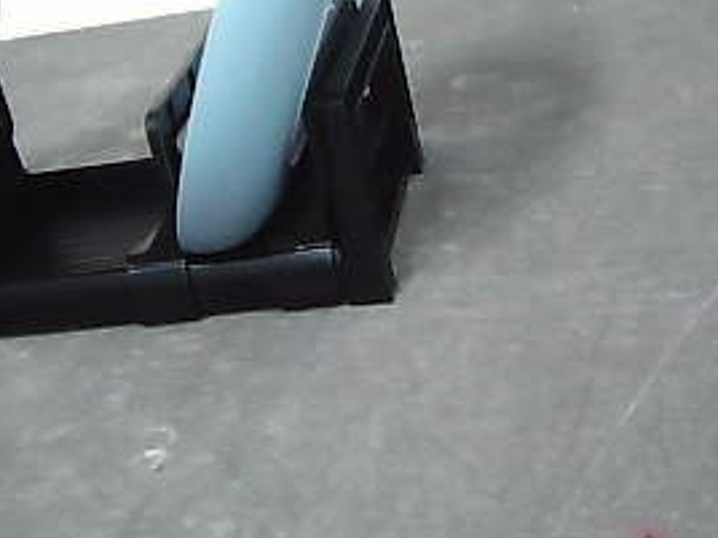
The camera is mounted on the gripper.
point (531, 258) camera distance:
43.0 centimetres
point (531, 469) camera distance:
32.8 centimetres
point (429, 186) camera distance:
50.2 centimetres
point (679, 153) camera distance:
47.7 centimetres
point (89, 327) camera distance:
45.4 centimetres
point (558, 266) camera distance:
42.2 centimetres
